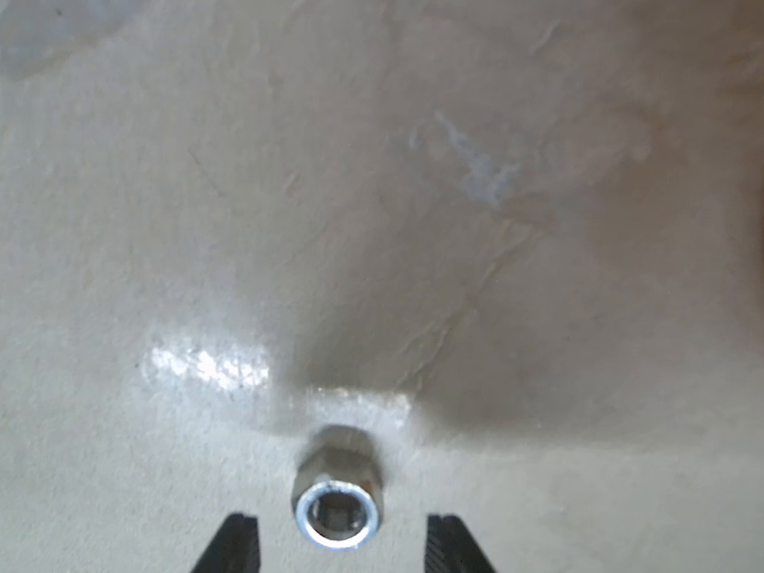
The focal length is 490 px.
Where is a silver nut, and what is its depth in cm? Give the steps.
Pixel: (338, 477)
Edge pixels: (293, 497), (379, 497)
Size in the image = 379 - 293 = 86 px
Actual size: about 1.9 cm
Depth = focal length * actual size / size in the image = 490 * 1.9 / 86 = 10.8 cm
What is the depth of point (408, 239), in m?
0.099
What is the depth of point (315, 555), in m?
0.127
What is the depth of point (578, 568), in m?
0.124
